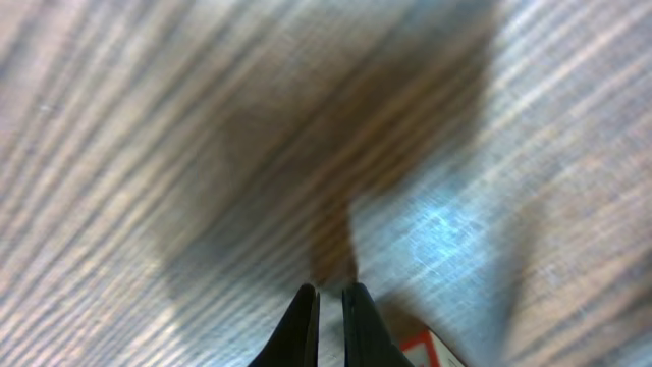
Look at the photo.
If I'm looking through this camera, how far away is point x=476, y=69? Answer in inches. Answer in a sentence.
Answer:
Its depth is about 2.8 inches.
Estimate the real-world distance between point x=560, y=48 and point x=290, y=113. Answer in inches. Tell me briefly.
Answer:
Roughly 2.3 inches in a straight line.
Checking: how far is point x=598, y=349 from point x=476, y=69? Answer in inches. Tell me briefly.
Answer:
Somewhere around 3.9 inches.
